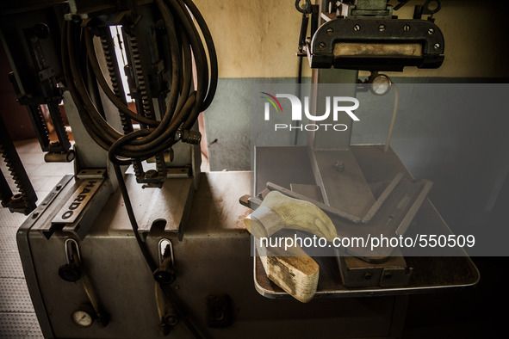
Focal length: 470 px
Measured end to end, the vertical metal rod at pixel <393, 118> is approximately 6.0 in.
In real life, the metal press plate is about 17.3 in long.
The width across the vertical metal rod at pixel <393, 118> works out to 0.3 in.
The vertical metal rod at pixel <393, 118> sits 42.3 in from the camera.
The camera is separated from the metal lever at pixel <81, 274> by 40.7 in.
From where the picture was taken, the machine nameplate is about 41.2 in away.
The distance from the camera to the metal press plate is 32.9 in.
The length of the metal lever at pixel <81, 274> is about 8.1 in.
